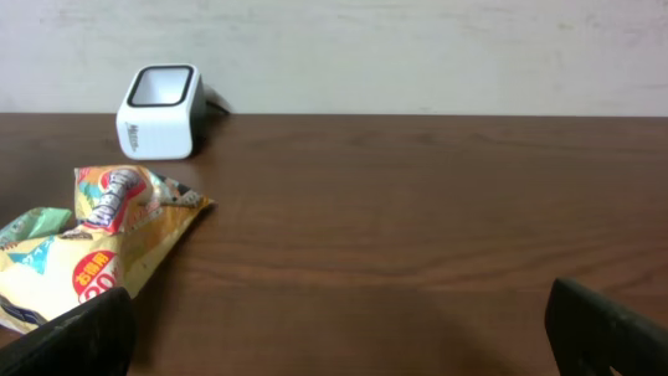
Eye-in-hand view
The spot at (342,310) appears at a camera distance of 30 centimeters.
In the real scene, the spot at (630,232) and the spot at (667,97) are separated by 35 centimeters, point to point.
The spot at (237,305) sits 31 centimeters from the camera.
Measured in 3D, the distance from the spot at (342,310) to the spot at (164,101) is 35 centimeters.
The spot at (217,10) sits 54 centimeters from the camera.
